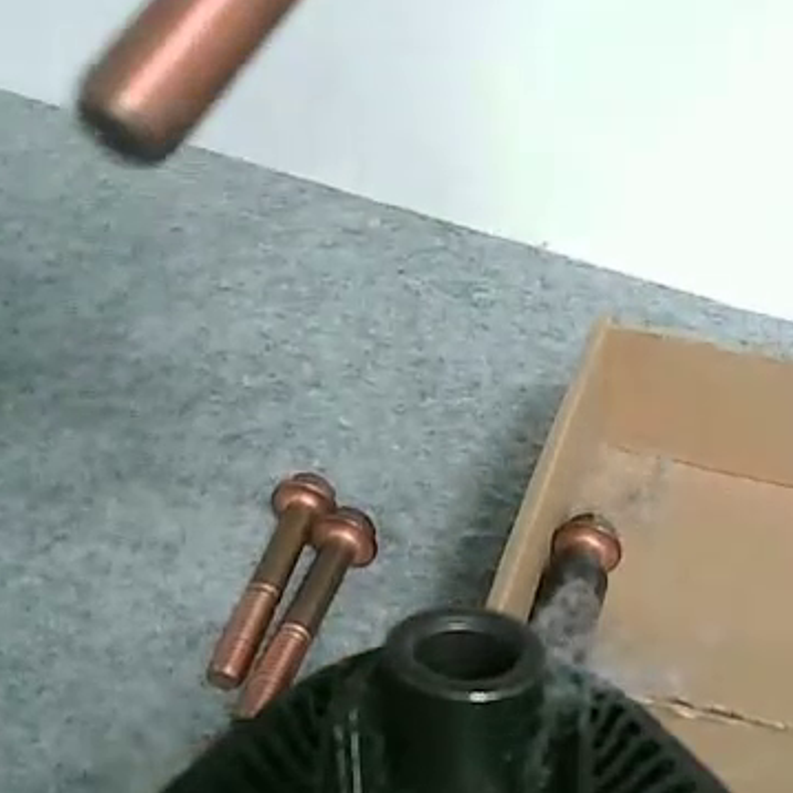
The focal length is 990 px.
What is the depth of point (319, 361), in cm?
39.1
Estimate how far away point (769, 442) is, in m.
0.34
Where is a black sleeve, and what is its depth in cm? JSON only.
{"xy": [460, 734], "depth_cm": 10.6}
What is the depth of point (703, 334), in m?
0.45
